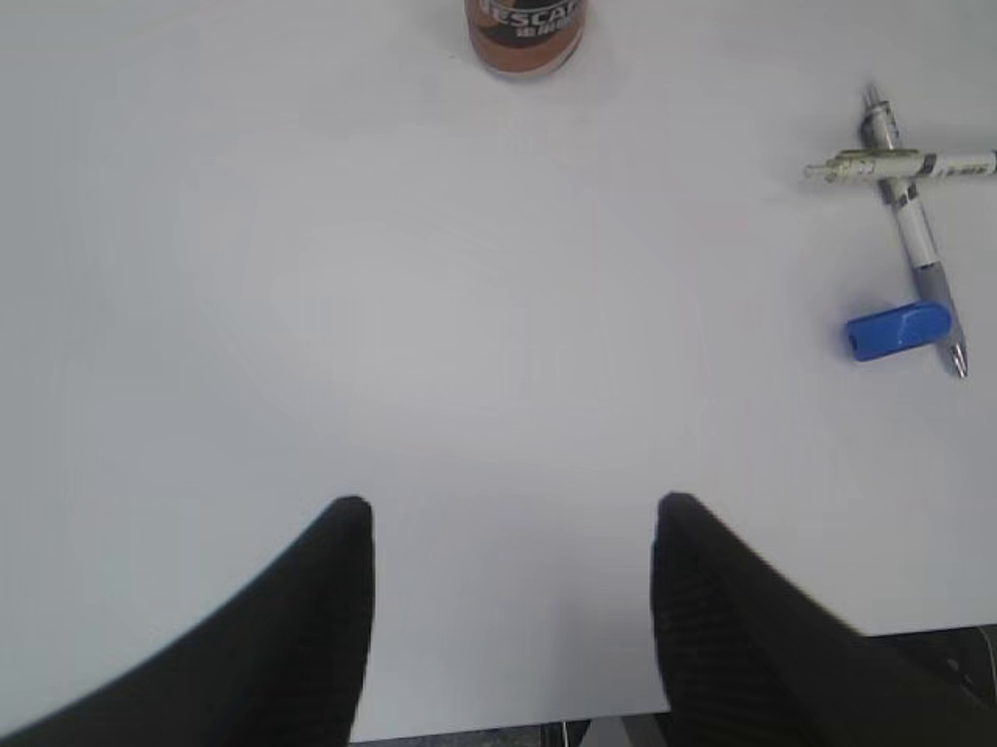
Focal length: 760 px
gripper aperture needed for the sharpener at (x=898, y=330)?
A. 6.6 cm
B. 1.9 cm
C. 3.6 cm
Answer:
B
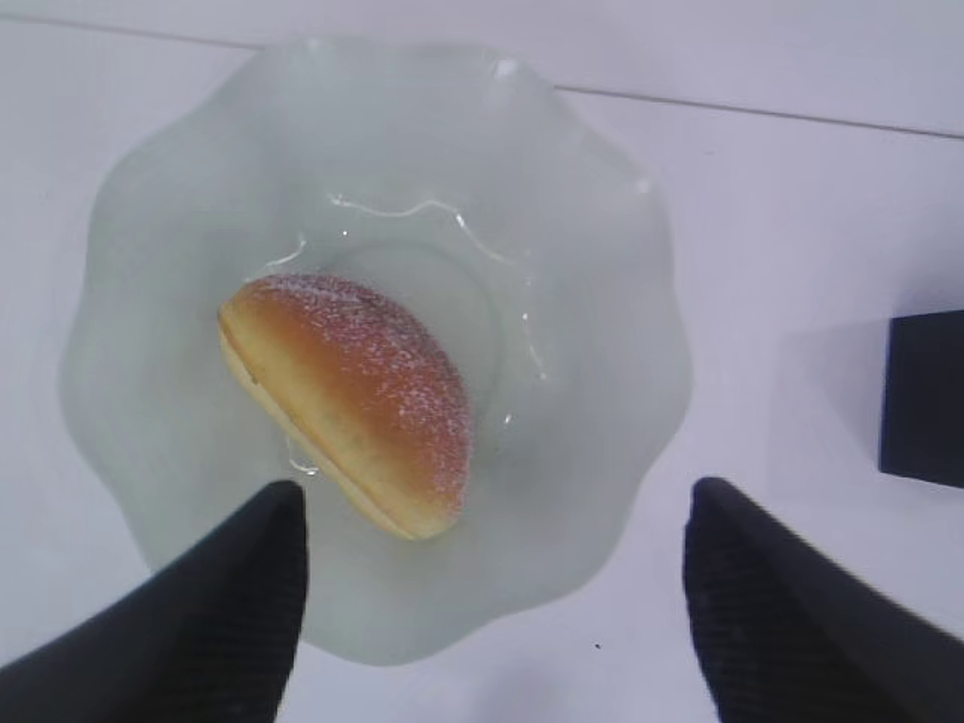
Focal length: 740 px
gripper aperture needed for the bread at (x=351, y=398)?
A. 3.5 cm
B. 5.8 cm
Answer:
B
